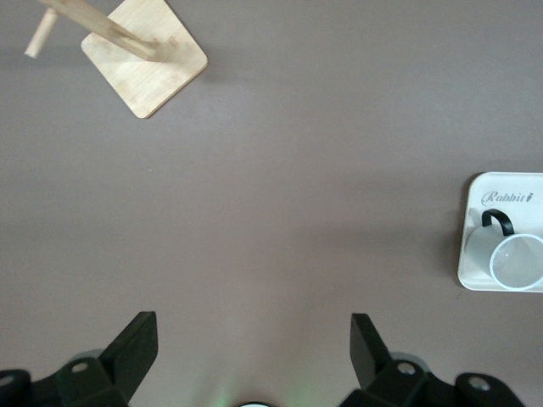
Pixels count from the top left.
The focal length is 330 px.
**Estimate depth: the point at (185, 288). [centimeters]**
Depth: 64.2cm.

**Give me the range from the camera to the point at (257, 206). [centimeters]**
Close to 60.5cm.

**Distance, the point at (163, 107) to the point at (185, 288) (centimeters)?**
Roughly 34.3cm.

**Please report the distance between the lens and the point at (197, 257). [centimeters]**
It's roughly 62.9cm from the lens.

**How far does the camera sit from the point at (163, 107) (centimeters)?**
That's 57.7cm.

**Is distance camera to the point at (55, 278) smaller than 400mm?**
No

